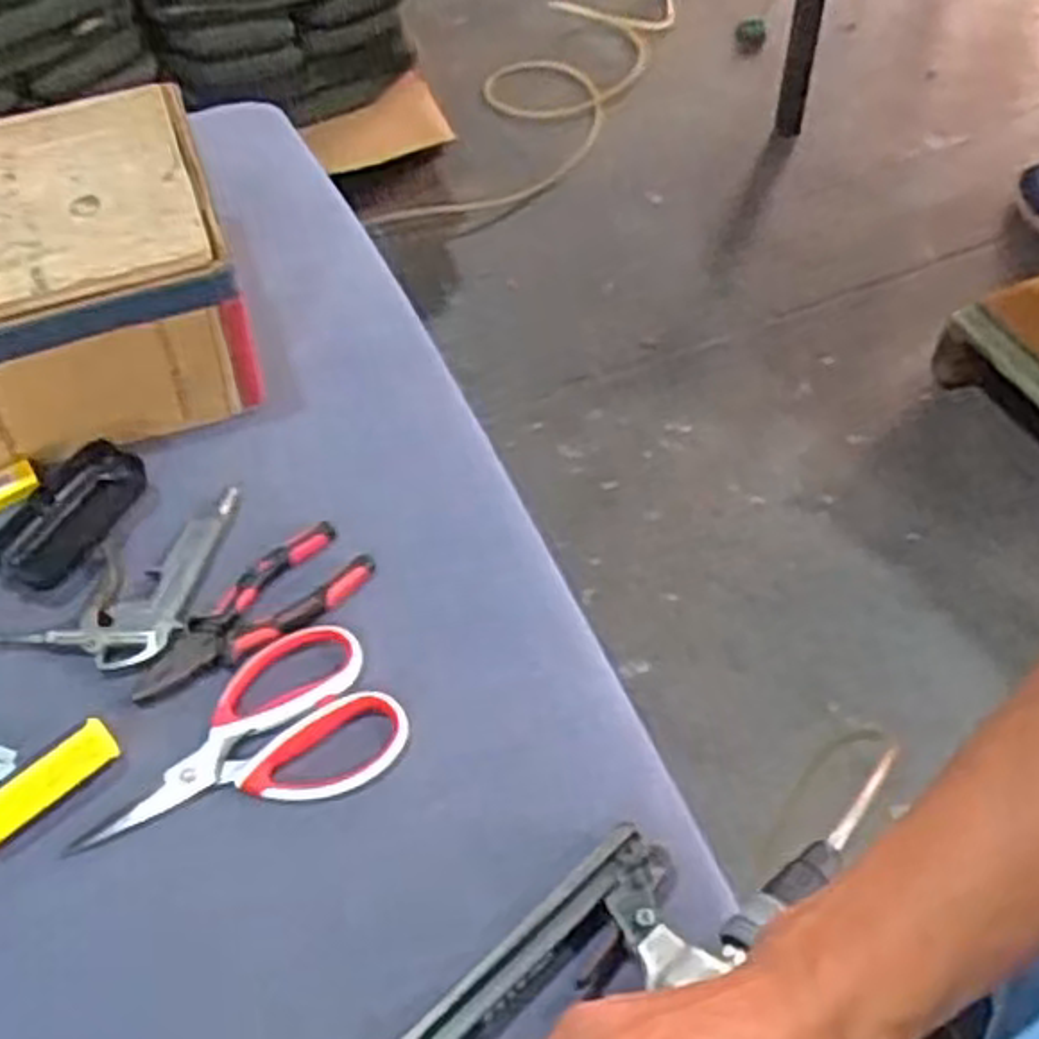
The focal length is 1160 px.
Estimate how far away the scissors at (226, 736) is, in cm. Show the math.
Edge pixels: (70, 849), (363, 662)
Real size across the line of sight ≈ 18.9 cm
Apparent size = √((363 − 70)² + (849 − 662)²) = 348 px
Depth = focal length × real size ÷ apparent size = 1160 × 18.9 ÷ 348 = 63.0 cm
